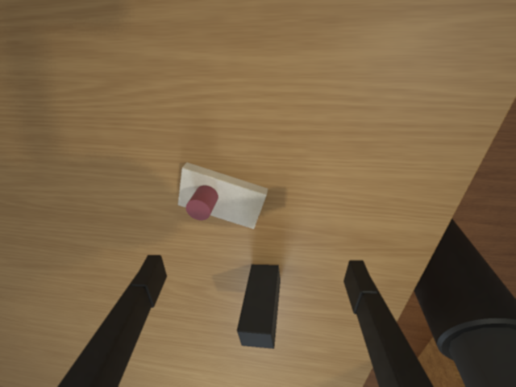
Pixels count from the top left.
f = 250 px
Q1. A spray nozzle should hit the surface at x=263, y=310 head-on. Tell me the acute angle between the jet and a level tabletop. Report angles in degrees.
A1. 0

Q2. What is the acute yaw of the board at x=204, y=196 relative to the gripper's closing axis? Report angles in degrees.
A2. 16

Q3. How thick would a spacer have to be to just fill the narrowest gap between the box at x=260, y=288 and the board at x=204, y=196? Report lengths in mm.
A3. 58

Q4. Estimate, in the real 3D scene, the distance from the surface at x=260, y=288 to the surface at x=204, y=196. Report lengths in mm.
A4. 110

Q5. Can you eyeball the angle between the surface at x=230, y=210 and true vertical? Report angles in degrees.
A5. 90

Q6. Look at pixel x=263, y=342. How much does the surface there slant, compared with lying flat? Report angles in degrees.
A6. 0

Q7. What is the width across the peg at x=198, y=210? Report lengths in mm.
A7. 20

